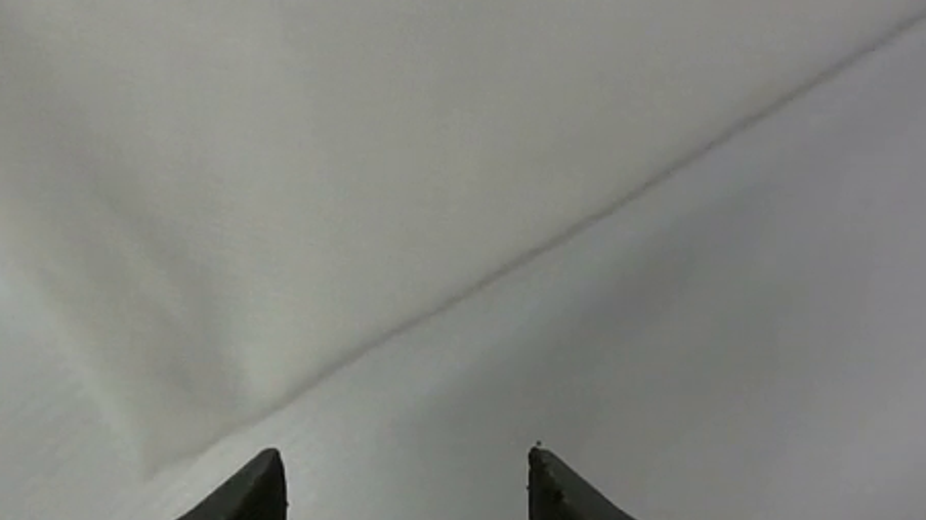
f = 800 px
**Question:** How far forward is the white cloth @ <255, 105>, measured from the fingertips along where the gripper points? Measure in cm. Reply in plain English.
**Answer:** 10.1 centimeters in the pointing direction.

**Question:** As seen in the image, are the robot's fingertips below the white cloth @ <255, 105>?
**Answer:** Yes.

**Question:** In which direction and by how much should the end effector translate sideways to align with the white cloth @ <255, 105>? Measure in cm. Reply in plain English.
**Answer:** That's 3.8 centimeters left.

